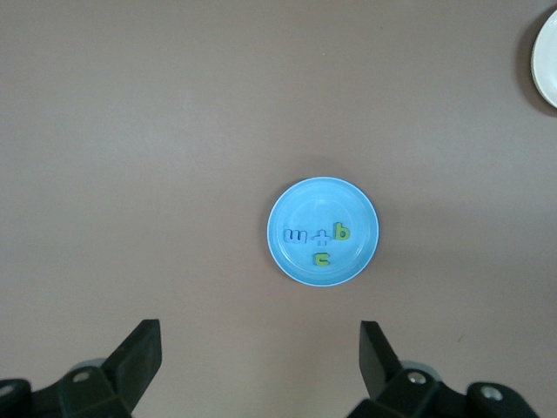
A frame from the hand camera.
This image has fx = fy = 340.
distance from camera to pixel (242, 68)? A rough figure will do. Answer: 59 cm.
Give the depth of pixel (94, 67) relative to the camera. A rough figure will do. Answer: 59 cm.
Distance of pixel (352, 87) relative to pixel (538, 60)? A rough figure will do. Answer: 32 cm.
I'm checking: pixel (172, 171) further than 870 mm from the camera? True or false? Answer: False.
